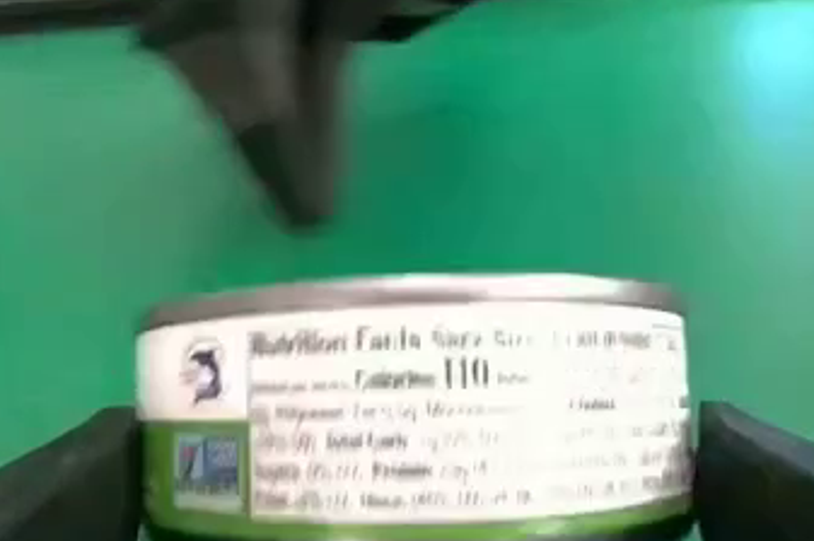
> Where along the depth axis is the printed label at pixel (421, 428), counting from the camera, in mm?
85
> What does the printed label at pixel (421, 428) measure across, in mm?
23
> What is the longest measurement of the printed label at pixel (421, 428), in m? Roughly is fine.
0.07
